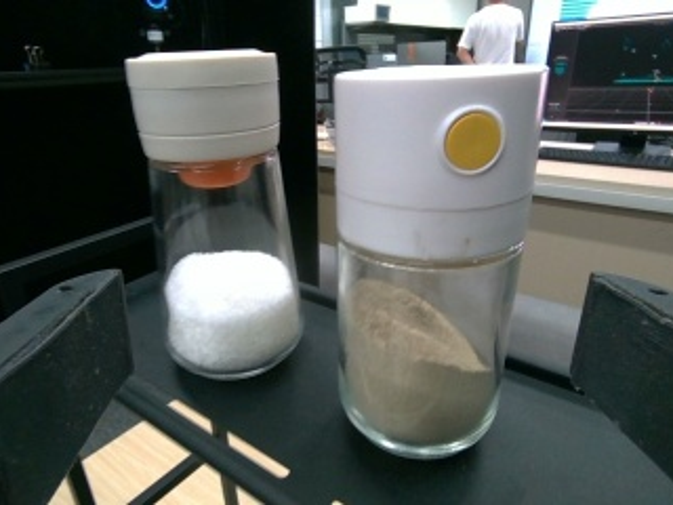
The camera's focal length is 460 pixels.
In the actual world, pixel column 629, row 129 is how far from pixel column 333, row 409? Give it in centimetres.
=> 213.4 centimetres
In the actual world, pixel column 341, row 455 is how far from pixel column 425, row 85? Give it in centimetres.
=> 13.9 centimetres
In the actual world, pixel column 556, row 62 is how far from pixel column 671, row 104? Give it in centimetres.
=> 45.1 centimetres
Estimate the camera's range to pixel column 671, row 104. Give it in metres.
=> 1.818 metres
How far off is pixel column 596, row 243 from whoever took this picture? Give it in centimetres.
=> 142.7 centimetres
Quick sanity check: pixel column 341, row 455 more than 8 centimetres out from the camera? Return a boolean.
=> True
